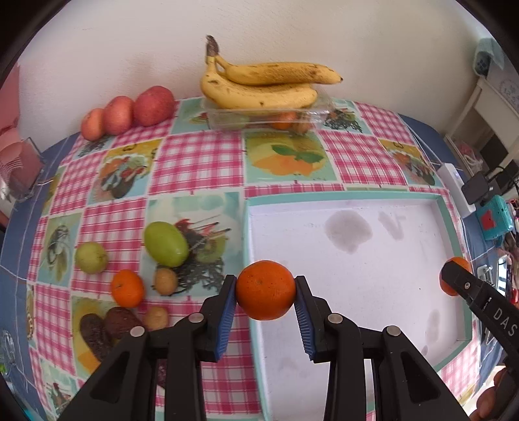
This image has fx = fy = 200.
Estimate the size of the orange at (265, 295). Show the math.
Actual span ≈ 3.4 cm
Edge pixels: (265, 260), (265, 320)
Apparent span = 320 - 260 = 60 px
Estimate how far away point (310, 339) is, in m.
0.070
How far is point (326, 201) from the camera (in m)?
0.206
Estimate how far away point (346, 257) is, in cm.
19.5
